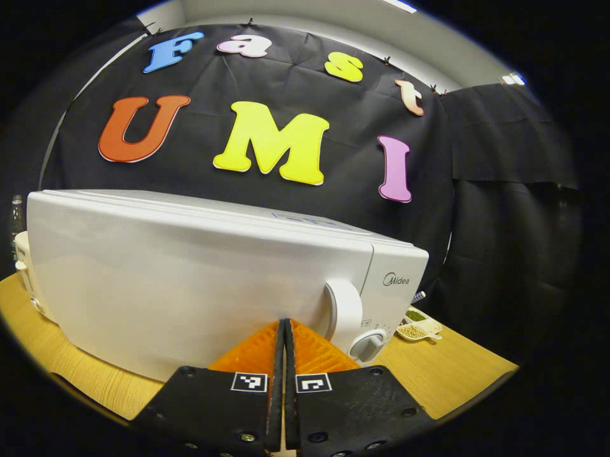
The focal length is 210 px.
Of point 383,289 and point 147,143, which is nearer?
point 383,289

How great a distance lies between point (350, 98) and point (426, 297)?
1.06 metres

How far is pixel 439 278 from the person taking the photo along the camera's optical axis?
0.79m

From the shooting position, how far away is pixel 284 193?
23.77 inches

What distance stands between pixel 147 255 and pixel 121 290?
4.2 cm

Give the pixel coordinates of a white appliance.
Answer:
[24,266]

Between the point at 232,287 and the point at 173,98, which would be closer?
the point at 232,287

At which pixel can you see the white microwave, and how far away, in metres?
[188,279], 0.106 metres

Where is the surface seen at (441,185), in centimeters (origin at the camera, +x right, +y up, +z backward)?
(64.7, 22.7, -77.7)

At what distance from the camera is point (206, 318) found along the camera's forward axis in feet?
0.37

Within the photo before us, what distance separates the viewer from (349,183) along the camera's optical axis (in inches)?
25.86

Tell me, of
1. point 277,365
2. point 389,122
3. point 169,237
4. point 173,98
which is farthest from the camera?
point 389,122

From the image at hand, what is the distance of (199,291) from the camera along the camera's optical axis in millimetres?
109

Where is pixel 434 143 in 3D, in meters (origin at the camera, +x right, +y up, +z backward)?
(0.650, 0.476, -0.772)

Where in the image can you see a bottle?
(16,212)

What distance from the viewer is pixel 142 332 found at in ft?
0.32

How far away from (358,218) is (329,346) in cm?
61.3

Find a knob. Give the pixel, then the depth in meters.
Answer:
(367, 346), 0.146 meters

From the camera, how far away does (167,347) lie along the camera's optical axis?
0.10 meters

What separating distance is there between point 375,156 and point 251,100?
19.37 inches

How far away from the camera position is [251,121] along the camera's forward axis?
0.55 meters
